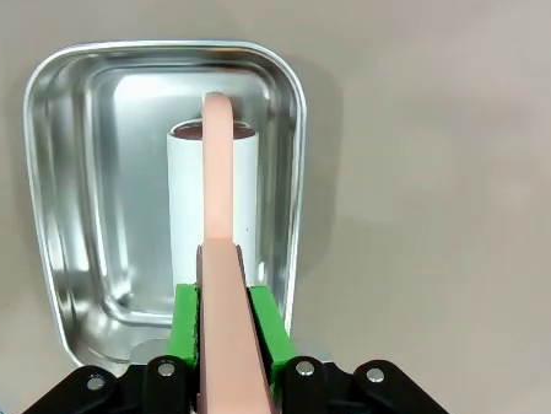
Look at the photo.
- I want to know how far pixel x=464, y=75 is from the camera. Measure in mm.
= 238
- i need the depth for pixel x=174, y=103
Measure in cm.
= 24
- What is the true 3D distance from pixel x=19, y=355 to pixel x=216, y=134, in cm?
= 27
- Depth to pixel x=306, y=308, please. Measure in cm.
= 29
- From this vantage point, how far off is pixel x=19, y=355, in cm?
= 30
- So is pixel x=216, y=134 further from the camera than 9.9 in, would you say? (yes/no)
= no
